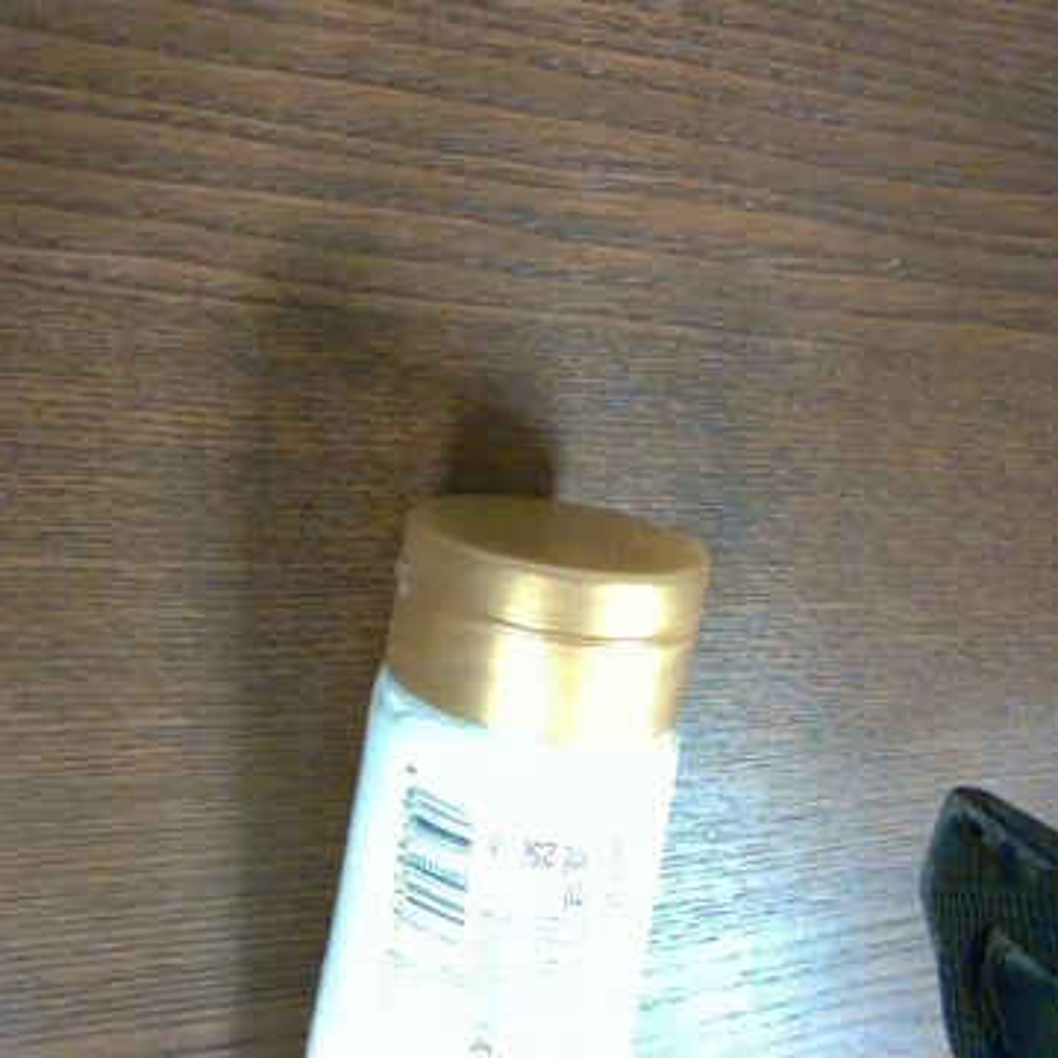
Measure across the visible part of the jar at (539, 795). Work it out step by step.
True size: about 4.8 cm
Edges: (362, 767), (666, 816)
Size in pixels = sqrt((666 - 362)^2 + (816 - 767)^2) = 308 px
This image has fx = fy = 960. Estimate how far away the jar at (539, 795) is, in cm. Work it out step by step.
Distance from the camera = focal length * true size / size in pixels = 960 * 4.8 / 308 = 15.0 cm
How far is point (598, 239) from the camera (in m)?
0.17
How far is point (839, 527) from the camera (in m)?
0.19
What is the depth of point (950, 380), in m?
0.19
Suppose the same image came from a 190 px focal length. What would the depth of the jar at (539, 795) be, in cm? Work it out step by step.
Distance from the camera = focal length * true size / size in pixels = 190 * 4.8 / 308 = 3.0 cm
